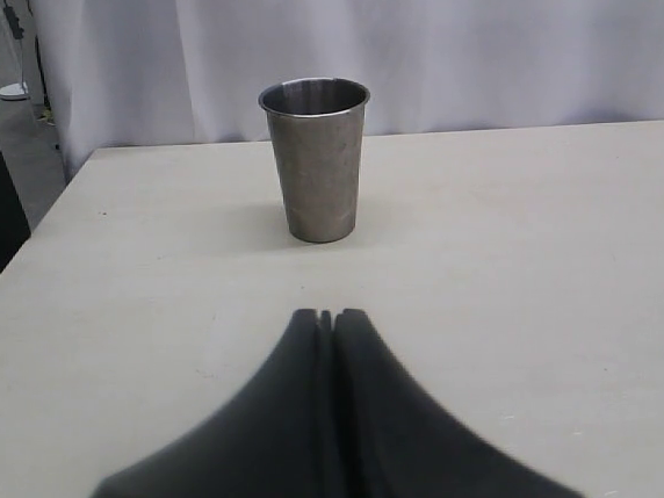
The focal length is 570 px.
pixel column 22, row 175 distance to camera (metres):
2.510
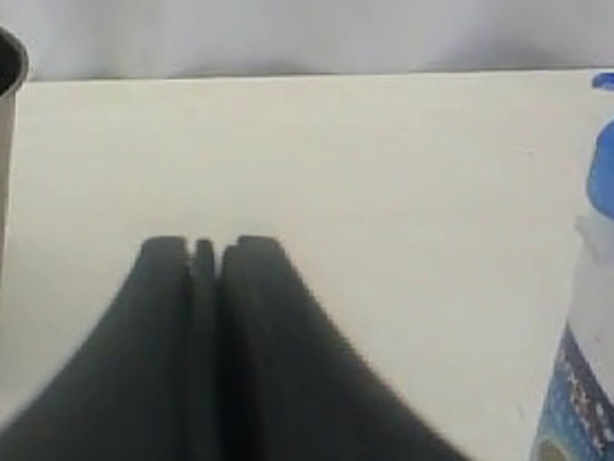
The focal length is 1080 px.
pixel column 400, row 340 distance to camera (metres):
0.489
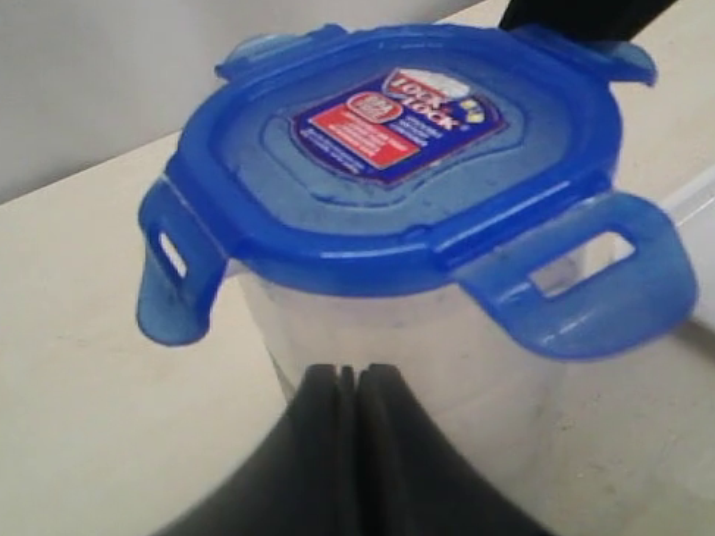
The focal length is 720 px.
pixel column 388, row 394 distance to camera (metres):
0.103
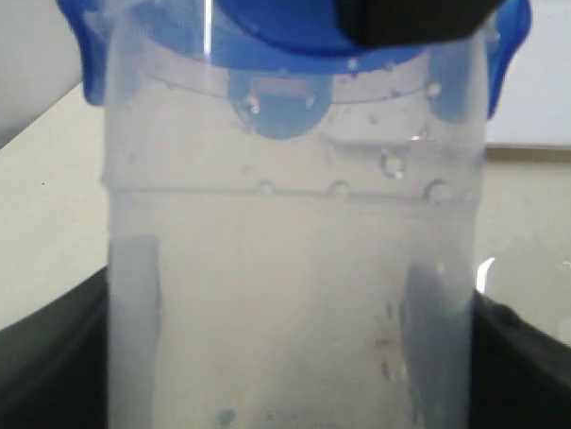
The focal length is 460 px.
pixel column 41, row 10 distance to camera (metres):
0.439
